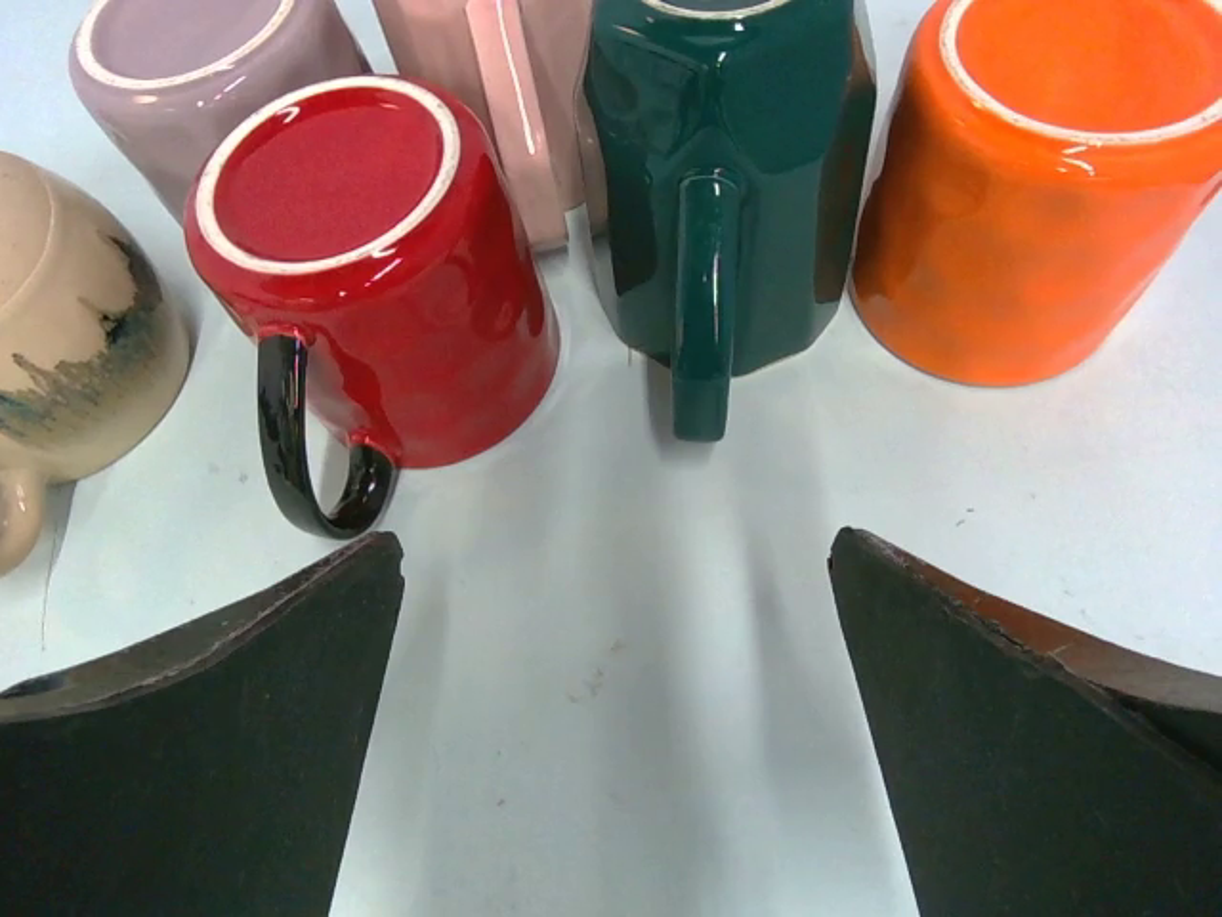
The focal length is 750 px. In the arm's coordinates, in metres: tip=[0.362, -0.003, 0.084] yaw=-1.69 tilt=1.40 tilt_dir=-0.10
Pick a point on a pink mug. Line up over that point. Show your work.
Pink mug: at (506, 56)
Spot straight below the gripper: (647, 645)
Gap right in the picture ≈ -0.029 m
Gap up in the picture ≈ 0.150 m
Picture right, in the arm's axes = (cos(yaw), sin(yaw)) = (cos(-1.69), sin(-1.69)) = (-0.119, -0.993)
Picture up, in the arm's axes = (-sin(yaw), cos(yaw)) = (0.993, -0.119)
Move = gap right * picture right + gap up * picture up = -0.029 * (-0.119, -0.993) + 0.150 * (0.993, -0.119) = (0.152, 0.011) m
New position = tip + move = (0.362, -0.003) + (0.152, 0.011) = (0.514, 0.008) m
Length of the move = sqrt(0.152^2 + 0.011^2) = 0.152 m
Already lined up (within 0.02 m)? 0.152 >= 0.02, so no
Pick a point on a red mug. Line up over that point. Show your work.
Red mug: at (354, 230)
Spot straight below the gripper: (647, 645)
Gap right in the picture ≈ -0.060 m
Gap up in the picture ≈ 0.077 m
Picture right, in the arm's axes = (cos(yaw), sin(yaw)) = (cos(-1.69), sin(-1.69)) = (-0.119, -0.993)
Picture up, in the arm's axes = (-sin(yaw), cos(yaw)) = (0.993, -0.119)
Move = gap right * picture right + gap up * picture up = -0.060 * (-0.119, -0.993) + 0.077 * (0.993, -0.119) = (0.084, 0.050) m
New position = tip + move = (0.362, -0.003) + (0.084, 0.050) = (0.446, 0.047) m
Length of the move = sqrt(0.084^2 + 0.050^2) = 0.098 m
Already lined up (within 0.02 m)? 0.098 >= 0.02, so no
